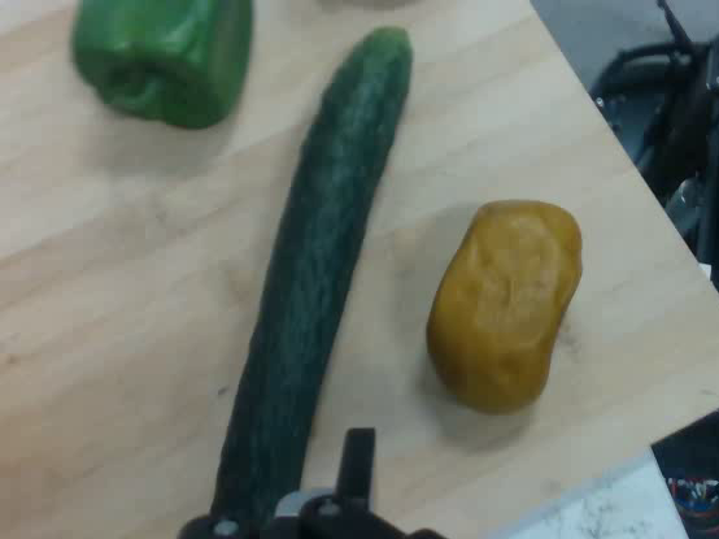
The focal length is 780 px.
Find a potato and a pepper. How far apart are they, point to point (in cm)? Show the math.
Potato: pixel (506, 304), depth ≈ 31.0 cm
Pepper: pixel (162, 52), depth ≈ 32.9 cm
Offset across the image ≈ 17.6 cm
Depth offset = 32.9 - 31.0 = 1.9 cm
Total distance = √(offset across the image² + depth offset²) = √(17.6² + 1.9²) = 17.7 cm
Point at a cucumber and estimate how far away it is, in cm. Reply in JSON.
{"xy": [318, 259], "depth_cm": 32.4}
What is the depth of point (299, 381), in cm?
31.6
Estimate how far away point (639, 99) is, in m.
0.853
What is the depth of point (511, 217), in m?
0.323
